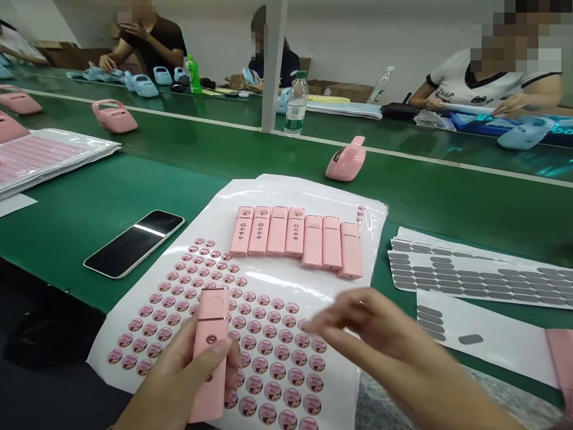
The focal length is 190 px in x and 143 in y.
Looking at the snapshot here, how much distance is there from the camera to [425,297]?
304 mm

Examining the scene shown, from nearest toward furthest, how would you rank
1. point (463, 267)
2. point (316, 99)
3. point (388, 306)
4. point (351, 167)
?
point (388, 306), point (463, 267), point (351, 167), point (316, 99)

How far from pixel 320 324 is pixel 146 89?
1.431 m

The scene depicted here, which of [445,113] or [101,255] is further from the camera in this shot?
[445,113]

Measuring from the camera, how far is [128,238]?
0.298 meters

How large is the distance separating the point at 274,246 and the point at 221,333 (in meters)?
0.156

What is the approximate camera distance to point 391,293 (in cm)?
30.1

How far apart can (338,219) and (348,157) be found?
20.4 cm

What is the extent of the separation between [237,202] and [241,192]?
0.045m

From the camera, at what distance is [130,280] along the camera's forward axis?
25.0cm

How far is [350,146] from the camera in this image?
439 mm

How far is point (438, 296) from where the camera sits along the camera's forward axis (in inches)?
12.15

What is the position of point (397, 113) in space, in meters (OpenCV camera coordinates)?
(0.509, -0.626, 0.951)

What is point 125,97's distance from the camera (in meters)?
1.156

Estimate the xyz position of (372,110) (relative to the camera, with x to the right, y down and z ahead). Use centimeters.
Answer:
(41.7, -68.6, 99.2)

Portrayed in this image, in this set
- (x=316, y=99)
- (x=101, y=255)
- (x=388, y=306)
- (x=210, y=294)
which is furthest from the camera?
(x=316, y=99)

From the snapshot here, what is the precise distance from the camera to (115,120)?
0.556 metres

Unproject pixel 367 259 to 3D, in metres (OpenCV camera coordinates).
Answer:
(0.133, 0.098, 0.328)

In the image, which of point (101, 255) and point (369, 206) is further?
point (369, 206)

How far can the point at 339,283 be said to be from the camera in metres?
0.284

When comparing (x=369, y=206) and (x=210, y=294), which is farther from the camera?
(x=369, y=206)

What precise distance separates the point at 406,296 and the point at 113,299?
0.429 meters

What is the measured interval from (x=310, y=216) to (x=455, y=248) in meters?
0.272
